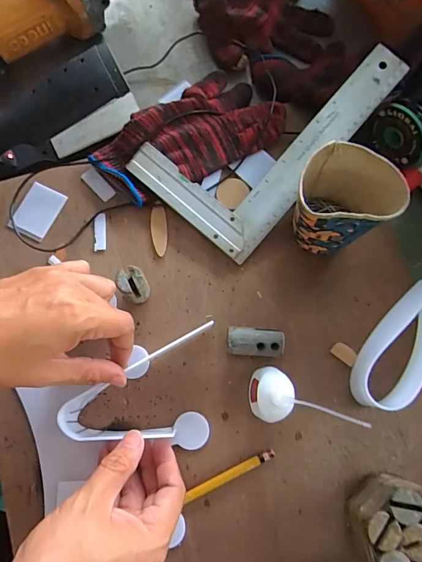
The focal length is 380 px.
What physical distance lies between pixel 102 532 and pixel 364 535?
0.191m

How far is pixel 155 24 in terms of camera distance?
473 millimetres

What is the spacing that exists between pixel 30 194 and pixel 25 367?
0.687 feet

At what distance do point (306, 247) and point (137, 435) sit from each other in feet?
0.755

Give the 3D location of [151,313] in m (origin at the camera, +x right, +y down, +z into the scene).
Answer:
(-0.057, 0.032, 0.369)

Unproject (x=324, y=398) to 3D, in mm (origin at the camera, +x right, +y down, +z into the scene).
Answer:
(105, 109, 353)

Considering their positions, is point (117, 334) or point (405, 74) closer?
point (117, 334)

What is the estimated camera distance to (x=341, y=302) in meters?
0.370

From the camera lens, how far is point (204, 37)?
462mm

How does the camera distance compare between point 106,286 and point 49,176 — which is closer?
point 106,286

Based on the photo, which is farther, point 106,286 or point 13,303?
point 106,286

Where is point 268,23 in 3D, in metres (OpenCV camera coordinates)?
(0.068, -0.305, 0.463)

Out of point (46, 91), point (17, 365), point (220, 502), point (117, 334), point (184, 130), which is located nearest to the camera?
point (17, 365)

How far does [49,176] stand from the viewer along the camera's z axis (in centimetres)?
39.6

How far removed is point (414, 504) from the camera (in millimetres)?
283

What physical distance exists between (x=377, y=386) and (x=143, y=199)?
0.946 ft

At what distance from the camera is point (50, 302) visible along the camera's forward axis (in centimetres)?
25.9

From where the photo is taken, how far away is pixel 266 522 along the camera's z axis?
325 millimetres

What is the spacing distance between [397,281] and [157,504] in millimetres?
301

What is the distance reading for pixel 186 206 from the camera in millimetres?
379

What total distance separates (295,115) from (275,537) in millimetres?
410

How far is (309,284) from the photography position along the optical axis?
0.374m

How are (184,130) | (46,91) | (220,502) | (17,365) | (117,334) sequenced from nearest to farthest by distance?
1. (17,365)
2. (117,334)
3. (220,502)
4. (46,91)
5. (184,130)
